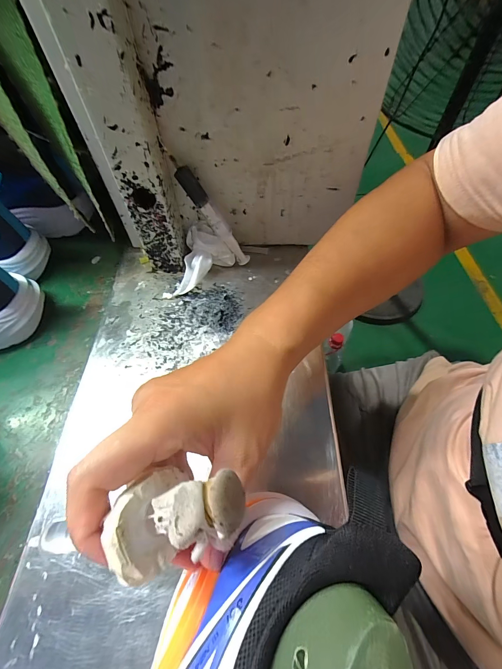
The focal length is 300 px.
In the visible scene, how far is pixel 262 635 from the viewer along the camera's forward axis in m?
0.113

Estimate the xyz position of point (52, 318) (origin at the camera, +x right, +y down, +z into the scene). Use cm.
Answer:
(-23.7, -1.9, 35.9)

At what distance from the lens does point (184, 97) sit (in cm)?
24.7

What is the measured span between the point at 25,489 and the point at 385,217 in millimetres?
376

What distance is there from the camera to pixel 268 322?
0.191 metres

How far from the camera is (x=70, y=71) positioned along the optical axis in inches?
8.06

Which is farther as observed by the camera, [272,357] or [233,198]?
[233,198]

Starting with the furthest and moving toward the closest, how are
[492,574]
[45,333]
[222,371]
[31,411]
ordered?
1. [45,333]
2. [31,411]
3. [492,574]
4. [222,371]

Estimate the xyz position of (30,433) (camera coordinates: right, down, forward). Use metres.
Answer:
(-0.210, 0.095, 0.287)

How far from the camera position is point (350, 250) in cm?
22.1

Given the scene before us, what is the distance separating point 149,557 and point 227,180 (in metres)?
0.313

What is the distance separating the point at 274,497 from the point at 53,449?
0.218m

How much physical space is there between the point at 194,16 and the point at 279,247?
0.710ft

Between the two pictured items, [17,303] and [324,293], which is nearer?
[324,293]

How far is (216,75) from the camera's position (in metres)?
0.236

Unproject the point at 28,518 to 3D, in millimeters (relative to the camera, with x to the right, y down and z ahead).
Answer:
(-185, 153, 250)

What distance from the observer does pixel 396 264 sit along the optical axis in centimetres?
23.2

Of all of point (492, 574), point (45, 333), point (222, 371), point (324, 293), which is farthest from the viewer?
point (45, 333)

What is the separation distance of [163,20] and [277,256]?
22.3 centimetres

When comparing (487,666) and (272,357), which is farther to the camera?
(487,666)

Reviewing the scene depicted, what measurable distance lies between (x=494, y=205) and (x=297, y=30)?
18.8 centimetres

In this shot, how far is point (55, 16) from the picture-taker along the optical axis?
0.183 meters

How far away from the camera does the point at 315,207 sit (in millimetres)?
334
